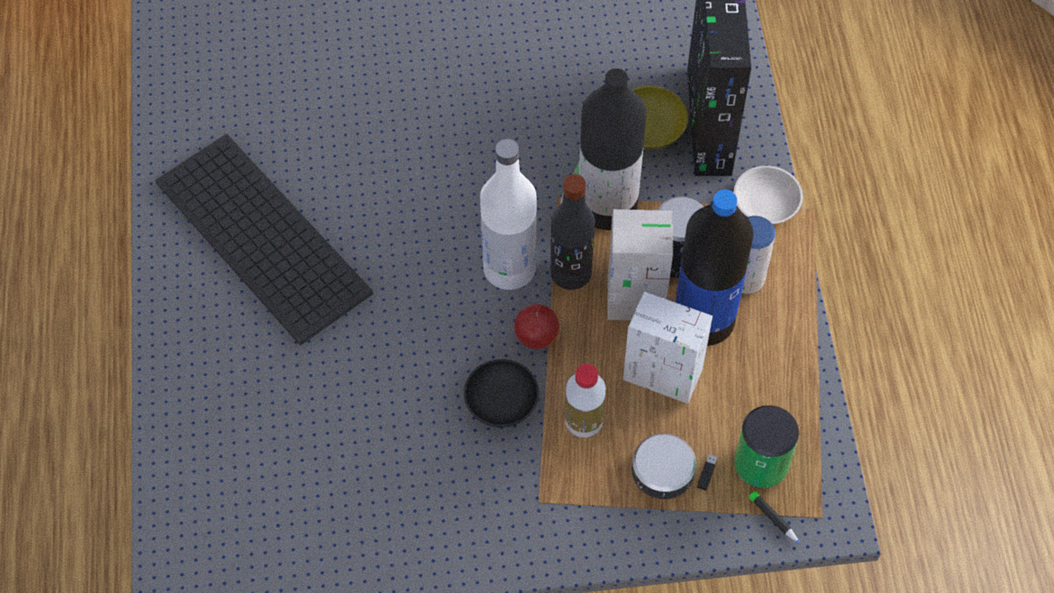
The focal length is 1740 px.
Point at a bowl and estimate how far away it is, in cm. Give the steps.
Position in the image: (769, 193)
Endpoints: (736, 184), (801, 203)
Size in the image = sqrt((801 - 736)^2 + (203 - 184)^2) = 68 px
Physical size ≈ 9.9 cm
Distance from the camera = focal length * physical size / size in the image = 1740 * 9.9 / 68 = 253.3 cm
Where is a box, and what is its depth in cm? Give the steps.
Position in the image: (666, 347)
Endpoints: (628, 334), (703, 361)
Size in the image = sqrt((703 - 628)^2 + (361 - 334)^2) = 80 px
Physical size ≈ 10.6 cm
Distance from the camera = focal length * physical size / size in the image = 1740 * 10.6 / 80 = 230.6 cm
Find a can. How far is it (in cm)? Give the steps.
Position in the image: (766, 446)
Endpoints: (738, 439), (792, 453)
Size in the image = sqrt((792 - 738)^2 + (453 - 439)^2) = 56 px
Physical size ≈ 7.1 cm
Distance from the camera = focal length * physical size / size in the image = 1740 * 7.1 / 56 = 220.6 cm
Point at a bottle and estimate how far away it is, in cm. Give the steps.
Position in the image: (612, 147)
Endpoints: (580, 146), (642, 152)
Size in the image = sqrt((642 - 580)^2 + (152 - 146)^2) = 62 px
Physical size ≈ 8.5 cm
Distance from the camera = focal length * physical size / size in the image = 1740 * 8.5 / 62 = 238.5 cm
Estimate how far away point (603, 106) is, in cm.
232.5
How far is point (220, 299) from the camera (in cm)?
249.3
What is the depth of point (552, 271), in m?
2.488
